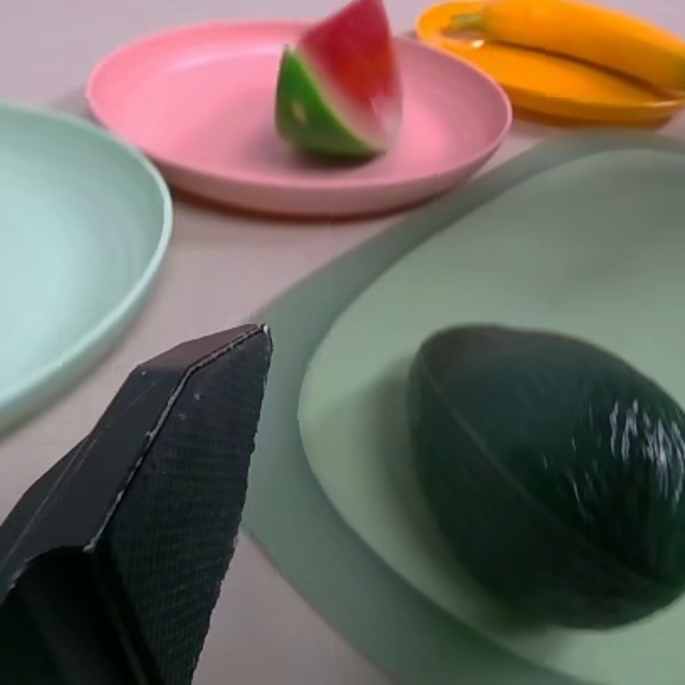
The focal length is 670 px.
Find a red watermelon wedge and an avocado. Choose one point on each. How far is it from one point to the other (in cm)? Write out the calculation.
Red watermelon wedge: at (339, 83), depth ~ 27.1 cm
Avocado: at (566, 477), depth ~ 12.2 cm
Offset across the image ~ 13.6 cm
Depth offset = 27.1 - 12.2 = 14.9 cm
Distance = sqrt(offset across the image**2 + depth offset**2) = sqrt(13.6**2 + 14.9**2) = 20.2 cm
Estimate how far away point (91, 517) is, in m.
0.058
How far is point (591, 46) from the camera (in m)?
0.441
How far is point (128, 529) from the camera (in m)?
0.060
